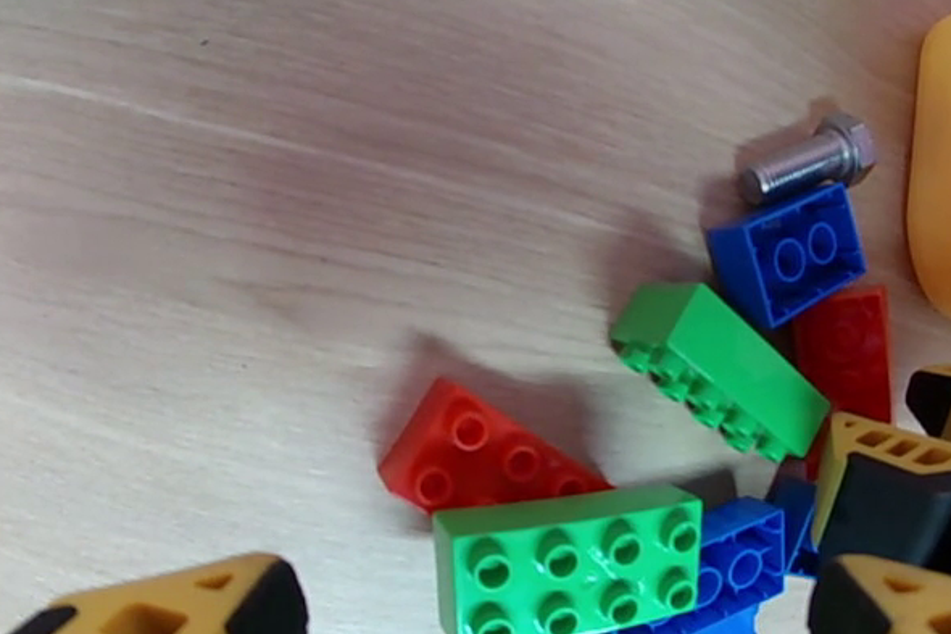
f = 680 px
- Which of the image's two halves, left or right, should you print if you want the blue brick near (x=785, y=258) in the print?
- Right
- If the gripper were lined up over the green brick near (x=677, y=333) but meant to reach the silver bolt near (x=838, y=152), which way should it shift in the image, left or right?
- Right
- Before grasping, the arm should get the silver bolt near (x=838, y=152) into the image centre. Should the camera yaw right or left?
- Right
- Measuring horizontal pixel position from the image's left edge, is the red lego near (x=458, y=455) nearer to that edge than the blue brick near (x=785, y=258)?
- Yes
